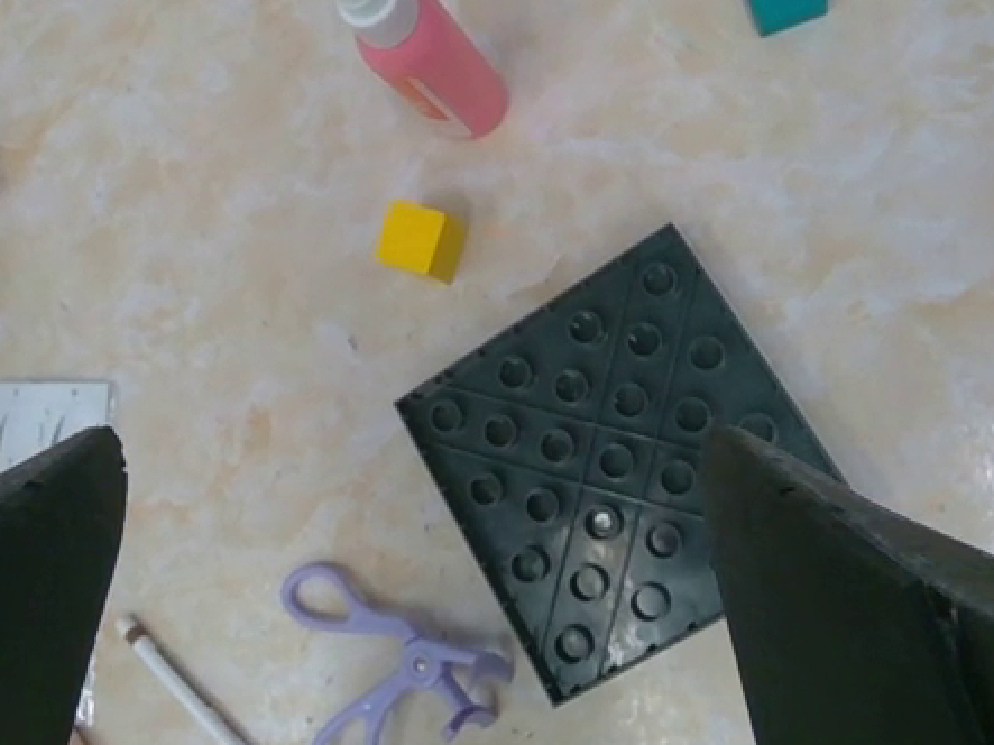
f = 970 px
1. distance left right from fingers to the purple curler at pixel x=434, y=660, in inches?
right 0.1
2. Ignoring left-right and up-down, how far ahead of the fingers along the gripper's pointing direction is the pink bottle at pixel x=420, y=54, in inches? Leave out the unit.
7.8
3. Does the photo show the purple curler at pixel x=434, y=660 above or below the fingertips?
below
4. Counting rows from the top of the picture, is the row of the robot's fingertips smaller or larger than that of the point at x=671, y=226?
larger
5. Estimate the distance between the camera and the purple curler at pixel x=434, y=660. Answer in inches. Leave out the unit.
14.1
